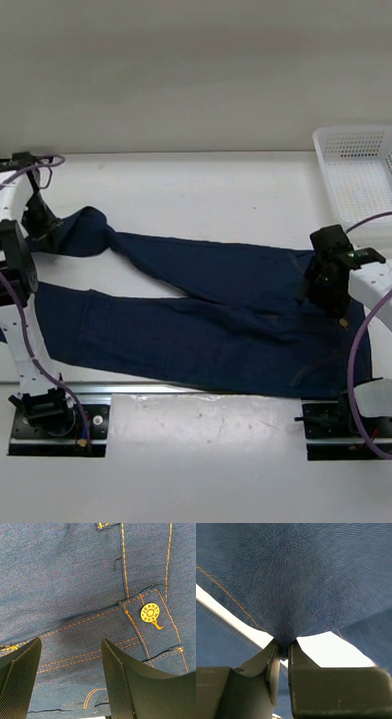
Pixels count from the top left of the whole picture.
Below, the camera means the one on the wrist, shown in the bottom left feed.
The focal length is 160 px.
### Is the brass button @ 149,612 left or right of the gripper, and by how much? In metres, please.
Probably 0.081 metres right.

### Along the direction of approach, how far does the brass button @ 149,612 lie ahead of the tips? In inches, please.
It's 1.2 inches.

